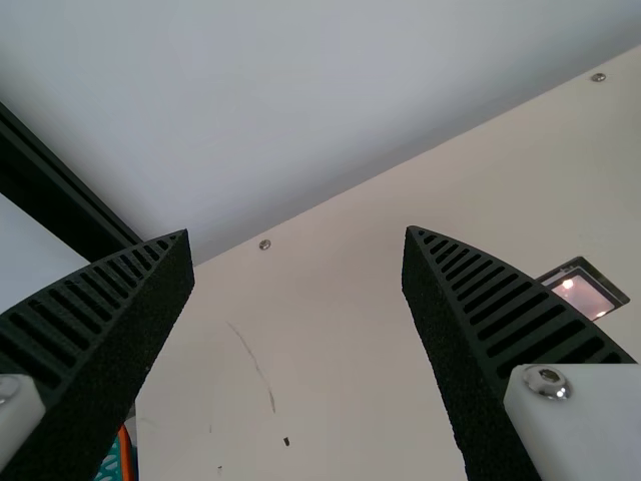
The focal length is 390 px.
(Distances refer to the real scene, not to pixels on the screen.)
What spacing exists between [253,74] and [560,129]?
0.340m

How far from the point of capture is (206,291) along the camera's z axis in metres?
0.432

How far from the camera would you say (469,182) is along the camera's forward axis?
0.423 m

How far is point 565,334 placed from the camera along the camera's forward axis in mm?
81

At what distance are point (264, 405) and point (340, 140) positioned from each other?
305mm

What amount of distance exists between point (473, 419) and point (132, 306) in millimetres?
82

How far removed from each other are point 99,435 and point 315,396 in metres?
0.267

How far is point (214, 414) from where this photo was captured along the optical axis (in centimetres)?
34.3

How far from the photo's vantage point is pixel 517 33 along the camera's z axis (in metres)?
0.463

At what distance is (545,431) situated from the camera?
0.059 meters

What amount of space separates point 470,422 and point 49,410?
0.263 feet

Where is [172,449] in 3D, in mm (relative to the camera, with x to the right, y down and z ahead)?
(-128, 186, 334)

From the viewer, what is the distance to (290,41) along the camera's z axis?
38.2 cm

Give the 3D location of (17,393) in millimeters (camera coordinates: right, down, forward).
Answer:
(-51, 27, 65)

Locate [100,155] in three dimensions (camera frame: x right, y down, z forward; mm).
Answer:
(-220, -78, 387)

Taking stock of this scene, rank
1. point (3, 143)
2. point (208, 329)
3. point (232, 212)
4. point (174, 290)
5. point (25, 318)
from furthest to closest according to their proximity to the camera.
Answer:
point (232, 212) > point (208, 329) > point (3, 143) > point (174, 290) > point (25, 318)

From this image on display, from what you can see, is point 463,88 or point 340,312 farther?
point 463,88

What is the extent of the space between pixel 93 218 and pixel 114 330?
341 millimetres

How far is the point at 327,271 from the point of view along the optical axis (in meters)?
0.404

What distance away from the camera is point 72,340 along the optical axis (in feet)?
0.275

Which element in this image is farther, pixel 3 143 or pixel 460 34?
pixel 460 34

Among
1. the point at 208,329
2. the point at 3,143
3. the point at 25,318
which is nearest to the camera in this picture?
the point at 25,318

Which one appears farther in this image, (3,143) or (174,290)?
(3,143)
